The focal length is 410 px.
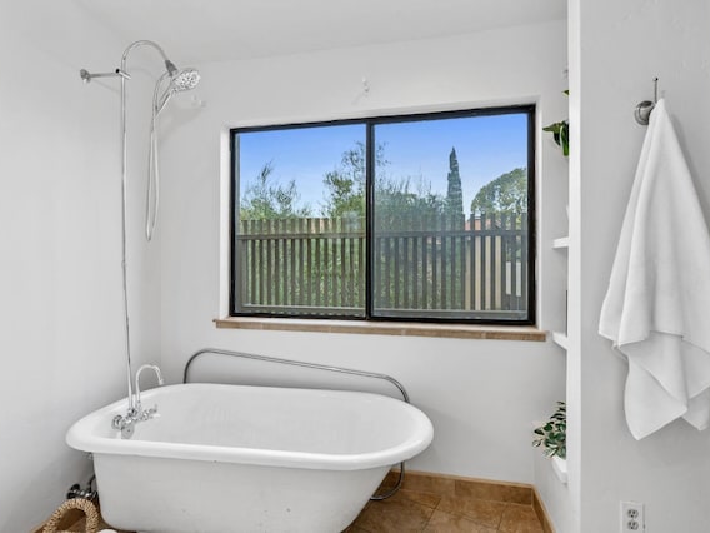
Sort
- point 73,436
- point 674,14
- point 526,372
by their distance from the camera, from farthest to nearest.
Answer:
1. point 526,372
2. point 73,436
3. point 674,14

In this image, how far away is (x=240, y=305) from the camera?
2715 mm

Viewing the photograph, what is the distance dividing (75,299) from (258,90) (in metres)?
1.52

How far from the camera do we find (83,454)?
6.84 feet

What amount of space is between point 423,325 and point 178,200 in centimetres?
170

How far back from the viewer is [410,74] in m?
2.27

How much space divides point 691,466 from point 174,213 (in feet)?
9.10

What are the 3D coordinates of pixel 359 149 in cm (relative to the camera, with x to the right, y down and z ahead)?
(3, -72, 254)

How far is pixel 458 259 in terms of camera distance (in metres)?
2.36

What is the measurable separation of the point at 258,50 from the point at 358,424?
7.13 ft

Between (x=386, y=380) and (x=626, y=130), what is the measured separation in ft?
5.23

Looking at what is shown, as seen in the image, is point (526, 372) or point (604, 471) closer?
point (604, 471)

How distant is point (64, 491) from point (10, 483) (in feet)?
1.01

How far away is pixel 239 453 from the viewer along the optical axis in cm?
154

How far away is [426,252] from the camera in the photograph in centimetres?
241

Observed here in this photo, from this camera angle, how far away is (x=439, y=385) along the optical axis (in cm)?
221

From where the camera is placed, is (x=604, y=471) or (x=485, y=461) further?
(x=485, y=461)

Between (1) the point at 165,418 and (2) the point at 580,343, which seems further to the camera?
(1) the point at 165,418

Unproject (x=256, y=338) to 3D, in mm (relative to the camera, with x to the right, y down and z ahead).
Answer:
(-590, 433, 2498)

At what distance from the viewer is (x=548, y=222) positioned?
2.09 m

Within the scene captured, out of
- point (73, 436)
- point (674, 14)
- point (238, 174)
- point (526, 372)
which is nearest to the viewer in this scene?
point (674, 14)

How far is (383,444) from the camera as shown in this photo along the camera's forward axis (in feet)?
6.60

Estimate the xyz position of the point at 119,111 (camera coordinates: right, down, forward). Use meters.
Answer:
(-1.29, -0.84, 2.28)
